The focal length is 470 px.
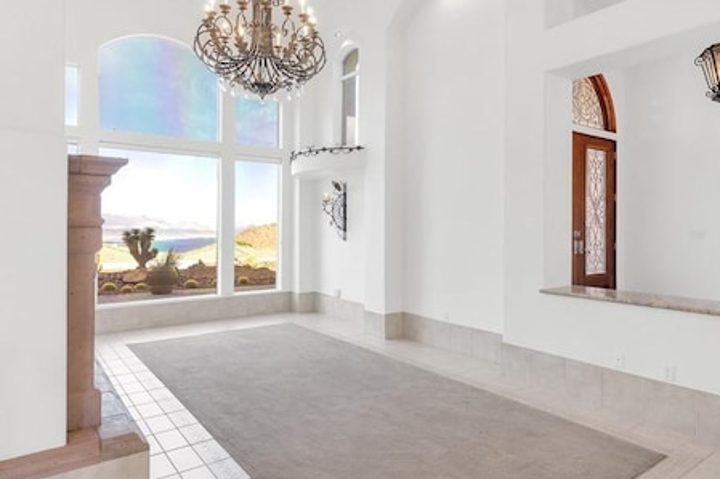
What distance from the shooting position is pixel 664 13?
3.28 metres

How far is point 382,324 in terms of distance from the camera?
5.93m

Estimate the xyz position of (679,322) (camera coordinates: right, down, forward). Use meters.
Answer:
(2.22, 0.58, 3.29)

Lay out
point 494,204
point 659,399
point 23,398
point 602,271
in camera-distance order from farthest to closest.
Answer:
1. point 602,271
2. point 494,204
3. point 659,399
4. point 23,398

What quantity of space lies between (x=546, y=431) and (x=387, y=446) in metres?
1.12

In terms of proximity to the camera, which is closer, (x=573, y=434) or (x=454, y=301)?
(x=573, y=434)

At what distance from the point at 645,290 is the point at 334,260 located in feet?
13.9

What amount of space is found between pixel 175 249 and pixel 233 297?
1.12 m

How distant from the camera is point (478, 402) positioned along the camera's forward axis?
3795mm

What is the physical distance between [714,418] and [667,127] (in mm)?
3675

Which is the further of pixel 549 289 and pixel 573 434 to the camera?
pixel 549 289

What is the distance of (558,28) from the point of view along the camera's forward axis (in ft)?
12.9

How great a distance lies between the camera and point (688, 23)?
3.16 meters

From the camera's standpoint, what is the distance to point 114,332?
6.17 meters

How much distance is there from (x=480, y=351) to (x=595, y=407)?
4.97 ft

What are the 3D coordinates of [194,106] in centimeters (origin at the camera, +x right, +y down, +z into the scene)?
(-246, -199, 692)

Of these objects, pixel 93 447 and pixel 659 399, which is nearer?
pixel 93 447

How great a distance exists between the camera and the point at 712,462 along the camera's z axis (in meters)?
2.88

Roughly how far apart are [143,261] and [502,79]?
206 inches

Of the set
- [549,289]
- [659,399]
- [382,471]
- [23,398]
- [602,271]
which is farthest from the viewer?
[602,271]

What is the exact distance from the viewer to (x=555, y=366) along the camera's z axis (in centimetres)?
402

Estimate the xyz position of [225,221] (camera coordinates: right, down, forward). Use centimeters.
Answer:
(-205, -28, 711)

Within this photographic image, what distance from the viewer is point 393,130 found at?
5.97 metres
